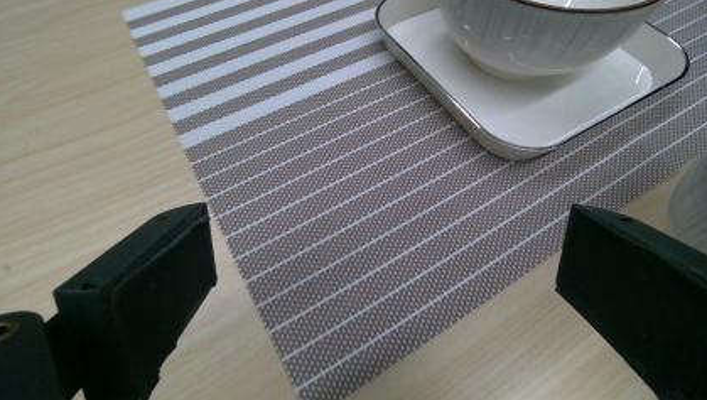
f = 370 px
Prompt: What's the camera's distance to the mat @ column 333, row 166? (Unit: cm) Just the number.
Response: 20.0

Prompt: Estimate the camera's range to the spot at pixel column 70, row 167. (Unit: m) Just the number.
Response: 0.200

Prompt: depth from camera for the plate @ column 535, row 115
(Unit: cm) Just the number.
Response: 21.6

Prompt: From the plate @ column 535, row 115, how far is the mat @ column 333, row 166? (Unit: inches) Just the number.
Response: 4.9

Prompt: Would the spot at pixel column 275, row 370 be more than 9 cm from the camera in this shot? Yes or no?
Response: yes

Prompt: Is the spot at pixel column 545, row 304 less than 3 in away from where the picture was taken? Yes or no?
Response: no

